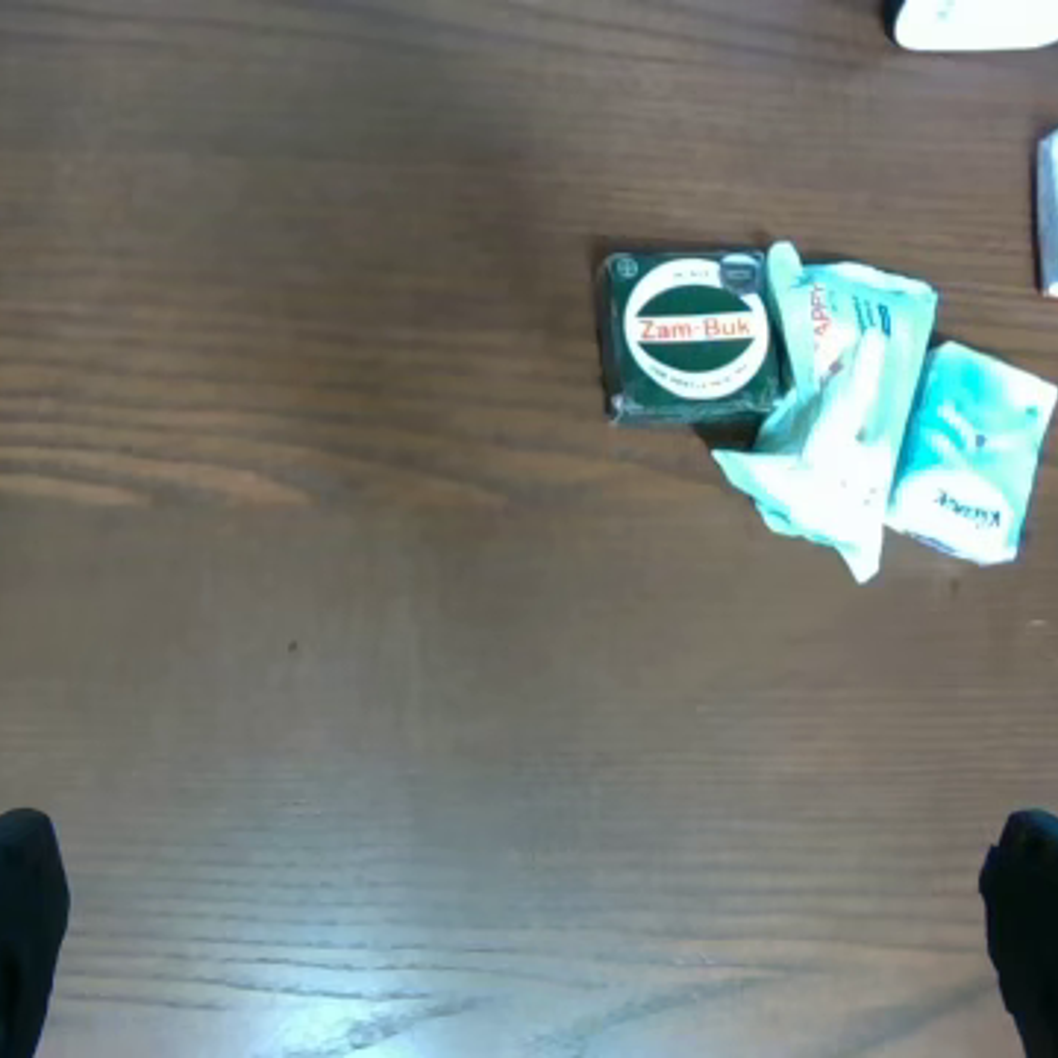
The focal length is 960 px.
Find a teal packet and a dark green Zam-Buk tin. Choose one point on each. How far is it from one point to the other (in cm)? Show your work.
Teal packet: pixel (988, 401), depth ≈ 36.5 cm
Dark green Zam-Buk tin: pixel (689, 342), depth ≈ 36.1 cm
Gap across the image ≈ 11.8 cm
Depth gap = 36.5 - 36.1 = 0.4 cm
Straight-line distance = √(gap across the image² + depth gap²) = √(11.8² + 0.4²) = 11.8 cm
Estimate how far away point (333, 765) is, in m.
0.35
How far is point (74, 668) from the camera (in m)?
0.34
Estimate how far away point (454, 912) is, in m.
0.34
